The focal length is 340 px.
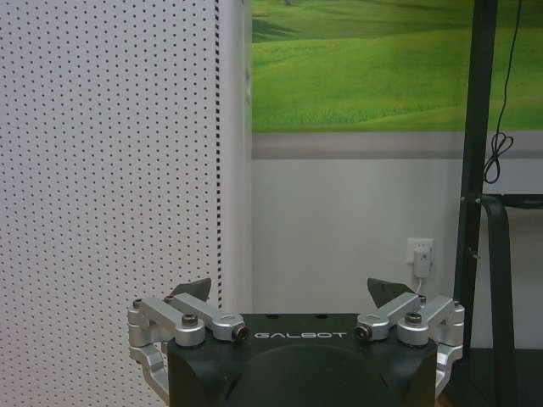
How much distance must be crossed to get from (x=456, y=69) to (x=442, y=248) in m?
0.565

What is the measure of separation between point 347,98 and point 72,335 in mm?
956

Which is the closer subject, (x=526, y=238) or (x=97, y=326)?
(x=97, y=326)

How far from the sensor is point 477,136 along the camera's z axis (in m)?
0.906

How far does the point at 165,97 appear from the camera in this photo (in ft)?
1.872

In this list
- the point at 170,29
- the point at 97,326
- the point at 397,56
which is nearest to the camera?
the point at 170,29

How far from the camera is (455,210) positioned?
107.0 cm

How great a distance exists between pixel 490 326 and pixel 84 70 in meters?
1.336

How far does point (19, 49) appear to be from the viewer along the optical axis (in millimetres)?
577

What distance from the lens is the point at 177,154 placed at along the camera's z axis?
0.580 metres

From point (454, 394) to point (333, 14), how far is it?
1136 millimetres

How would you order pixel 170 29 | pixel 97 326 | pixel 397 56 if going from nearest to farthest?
1. pixel 170 29
2. pixel 97 326
3. pixel 397 56

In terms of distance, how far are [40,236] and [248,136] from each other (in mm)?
459

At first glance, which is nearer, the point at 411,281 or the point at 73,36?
the point at 73,36

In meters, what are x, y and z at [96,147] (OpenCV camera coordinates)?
(-0.310, -0.108, 0.588)

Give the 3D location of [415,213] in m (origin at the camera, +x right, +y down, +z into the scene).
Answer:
(0.466, 0.017, 1.081)

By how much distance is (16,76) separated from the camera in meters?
0.583

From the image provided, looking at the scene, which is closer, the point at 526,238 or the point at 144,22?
the point at 144,22

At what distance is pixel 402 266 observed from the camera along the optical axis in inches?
43.48

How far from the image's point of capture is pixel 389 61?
1.034 meters

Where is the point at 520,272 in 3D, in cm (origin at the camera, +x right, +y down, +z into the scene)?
(81.1, 21.1, 107.6)

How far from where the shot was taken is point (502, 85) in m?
1.014

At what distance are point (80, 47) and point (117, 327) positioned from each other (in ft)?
1.664
